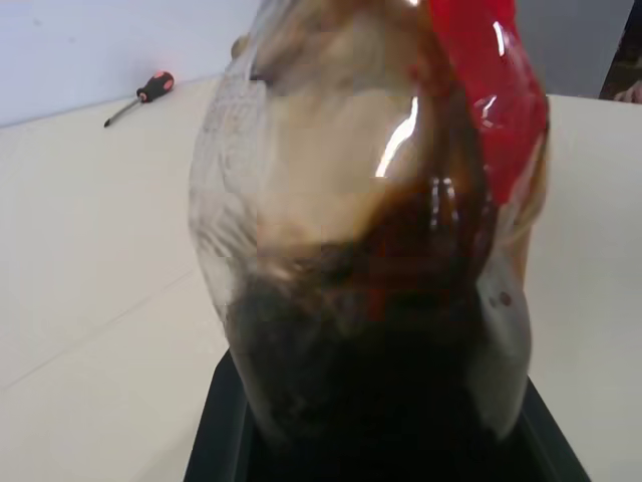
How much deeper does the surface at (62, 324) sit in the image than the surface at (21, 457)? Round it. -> 6 cm.
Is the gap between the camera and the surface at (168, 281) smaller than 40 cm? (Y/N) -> Y.
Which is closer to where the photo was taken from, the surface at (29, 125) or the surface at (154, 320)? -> The surface at (154, 320).
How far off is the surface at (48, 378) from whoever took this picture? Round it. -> 17 cm.
